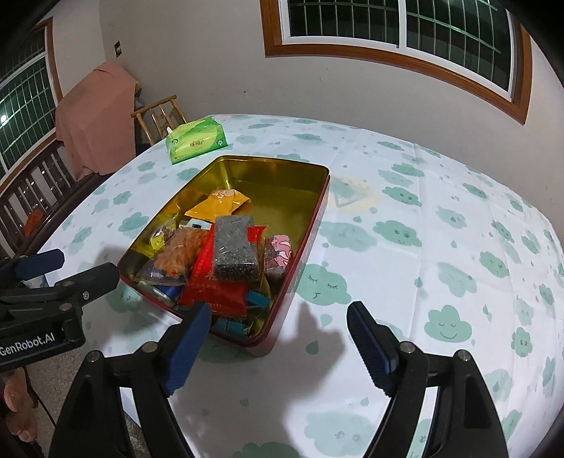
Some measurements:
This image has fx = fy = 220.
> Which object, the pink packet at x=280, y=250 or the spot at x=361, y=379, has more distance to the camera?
I'd go with the pink packet at x=280, y=250.
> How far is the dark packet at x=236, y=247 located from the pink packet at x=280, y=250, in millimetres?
Roughly 47 millimetres in a straight line.
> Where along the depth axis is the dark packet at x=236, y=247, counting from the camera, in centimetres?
About 17.3 centimetres.
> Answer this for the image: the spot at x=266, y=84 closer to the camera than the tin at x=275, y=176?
No
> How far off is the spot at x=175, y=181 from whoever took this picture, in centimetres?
37.4 centimetres, roughly.
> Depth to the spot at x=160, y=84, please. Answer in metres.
About 1.346 metres.
